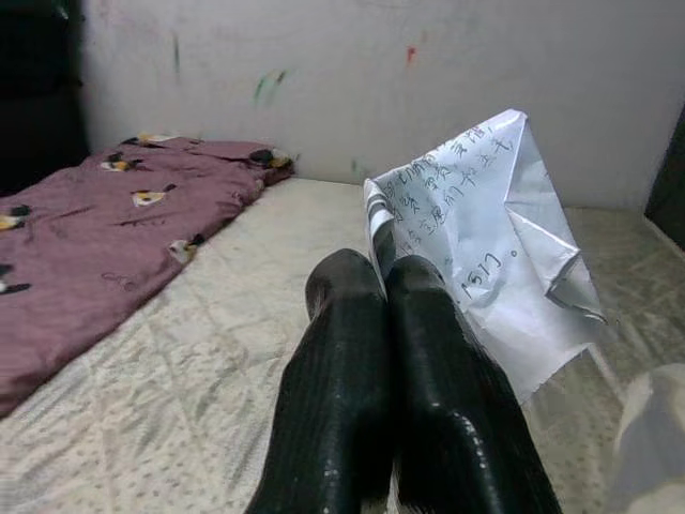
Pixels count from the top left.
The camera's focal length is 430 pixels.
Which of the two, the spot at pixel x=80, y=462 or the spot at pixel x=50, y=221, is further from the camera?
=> spot at pixel x=50, y=221
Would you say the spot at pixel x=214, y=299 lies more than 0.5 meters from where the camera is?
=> yes
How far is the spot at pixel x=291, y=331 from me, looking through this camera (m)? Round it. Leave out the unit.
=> 0.72
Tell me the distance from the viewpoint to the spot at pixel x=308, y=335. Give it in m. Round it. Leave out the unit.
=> 0.07
